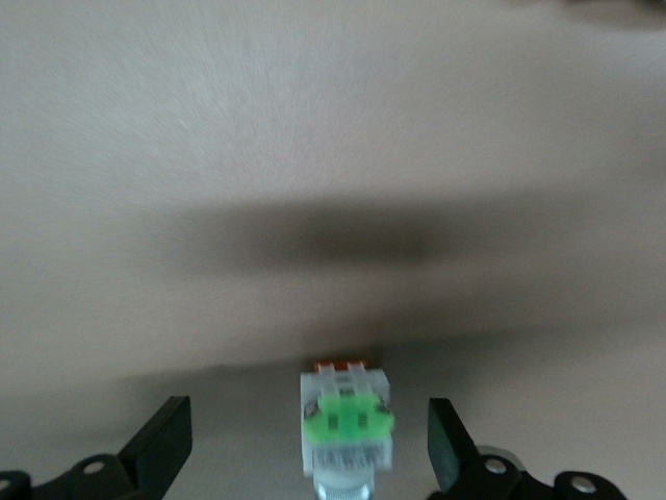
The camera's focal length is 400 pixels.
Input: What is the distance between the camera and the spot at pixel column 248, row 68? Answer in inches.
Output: 5.7 in
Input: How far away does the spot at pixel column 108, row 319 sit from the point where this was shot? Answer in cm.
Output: 16.2 cm
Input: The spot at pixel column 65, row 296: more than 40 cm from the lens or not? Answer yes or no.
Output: no
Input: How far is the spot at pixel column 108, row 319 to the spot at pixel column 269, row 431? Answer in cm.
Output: 8.5 cm
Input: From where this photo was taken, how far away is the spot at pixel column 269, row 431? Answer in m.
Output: 0.184 m
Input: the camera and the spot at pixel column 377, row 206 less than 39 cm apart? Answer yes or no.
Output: yes
